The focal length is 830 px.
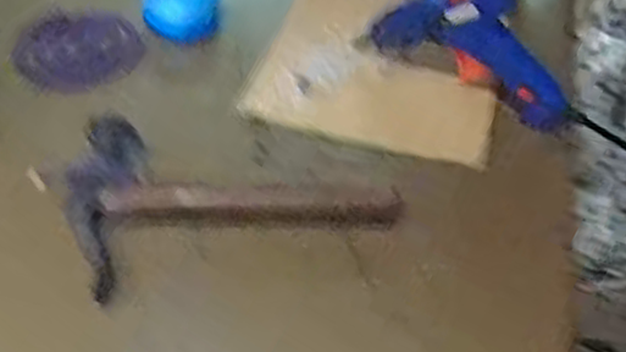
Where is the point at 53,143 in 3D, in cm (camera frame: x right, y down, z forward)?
(-15.9, -2.0, 49.6)

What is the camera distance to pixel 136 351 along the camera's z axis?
41.6cm

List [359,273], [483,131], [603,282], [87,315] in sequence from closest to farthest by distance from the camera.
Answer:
[87,315], [359,273], [483,131], [603,282]

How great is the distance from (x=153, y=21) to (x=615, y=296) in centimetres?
40.9

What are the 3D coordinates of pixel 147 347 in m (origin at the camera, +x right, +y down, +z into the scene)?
(-0.085, 0.088, 0.418)

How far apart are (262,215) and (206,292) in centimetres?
5.5

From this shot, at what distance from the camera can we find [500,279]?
46.9cm

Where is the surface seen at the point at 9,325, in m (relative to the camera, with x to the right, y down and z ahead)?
(-0.158, 0.078, 0.420)

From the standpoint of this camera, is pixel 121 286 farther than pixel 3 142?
No

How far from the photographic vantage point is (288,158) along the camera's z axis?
513 mm

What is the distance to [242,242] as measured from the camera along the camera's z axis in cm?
46.0

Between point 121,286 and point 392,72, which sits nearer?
point 121,286

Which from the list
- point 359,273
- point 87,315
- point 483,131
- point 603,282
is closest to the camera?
point 87,315

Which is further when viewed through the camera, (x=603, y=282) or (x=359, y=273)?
(x=603, y=282)

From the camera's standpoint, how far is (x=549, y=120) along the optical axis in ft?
1.73

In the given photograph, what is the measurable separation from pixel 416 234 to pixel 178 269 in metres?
0.14

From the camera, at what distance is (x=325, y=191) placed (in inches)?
18.71

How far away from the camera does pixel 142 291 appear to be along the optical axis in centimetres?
43.3

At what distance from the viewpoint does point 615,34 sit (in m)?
0.57

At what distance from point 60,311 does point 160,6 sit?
262 millimetres

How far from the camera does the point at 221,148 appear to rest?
515mm

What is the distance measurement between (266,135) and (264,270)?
0.339ft

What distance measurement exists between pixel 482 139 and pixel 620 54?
112mm
